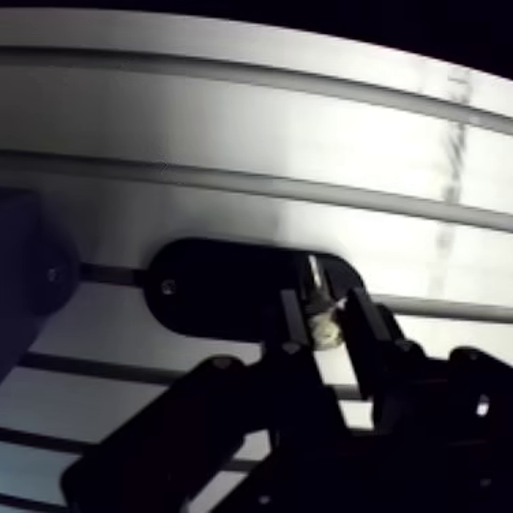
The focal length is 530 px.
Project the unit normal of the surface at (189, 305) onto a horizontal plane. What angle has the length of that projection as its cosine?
approx. 87 degrees
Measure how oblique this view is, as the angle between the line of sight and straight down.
approx. 13 degrees
